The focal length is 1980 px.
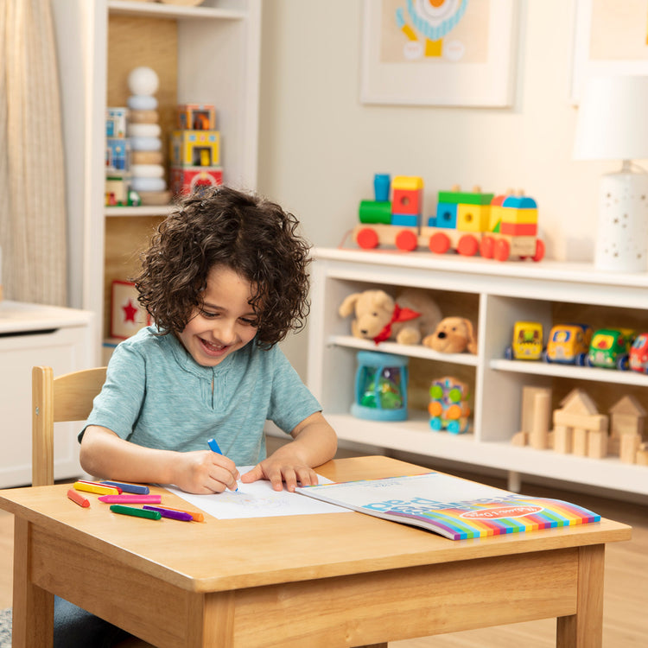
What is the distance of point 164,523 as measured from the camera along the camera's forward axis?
1983mm

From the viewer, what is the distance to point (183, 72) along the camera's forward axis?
7.08 metres

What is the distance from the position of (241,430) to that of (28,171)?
10.6 feet

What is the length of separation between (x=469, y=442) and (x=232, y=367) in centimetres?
294

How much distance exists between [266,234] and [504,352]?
3.06 metres

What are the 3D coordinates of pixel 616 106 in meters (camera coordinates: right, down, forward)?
(0.75, -0.55, 5.07)

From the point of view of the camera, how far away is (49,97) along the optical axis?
19.3ft

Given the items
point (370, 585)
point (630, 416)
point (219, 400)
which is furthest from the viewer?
point (630, 416)

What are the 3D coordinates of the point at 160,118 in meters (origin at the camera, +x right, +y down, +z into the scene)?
(-0.58, -0.72, 7.00)

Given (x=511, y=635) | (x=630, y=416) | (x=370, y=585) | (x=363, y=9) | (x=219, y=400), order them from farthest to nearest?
(x=363, y=9), (x=630, y=416), (x=511, y=635), (x=219, y=400), (x=370, y=585)

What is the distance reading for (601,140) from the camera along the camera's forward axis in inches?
201

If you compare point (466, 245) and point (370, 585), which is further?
point (466, 245)

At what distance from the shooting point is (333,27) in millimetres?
6688

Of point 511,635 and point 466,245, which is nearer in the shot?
point 511,635

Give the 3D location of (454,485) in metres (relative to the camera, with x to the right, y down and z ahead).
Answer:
(0.16, 0.19, 2.40)

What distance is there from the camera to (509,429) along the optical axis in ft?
18.9

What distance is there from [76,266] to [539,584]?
13.7 ft

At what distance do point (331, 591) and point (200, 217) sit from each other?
3.06 feet

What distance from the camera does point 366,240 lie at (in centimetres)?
630

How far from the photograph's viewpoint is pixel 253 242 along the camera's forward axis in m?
2.64

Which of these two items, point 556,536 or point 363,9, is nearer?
point 556,536

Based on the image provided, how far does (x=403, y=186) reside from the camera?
6.21 metres

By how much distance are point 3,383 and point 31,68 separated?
101 centimetres
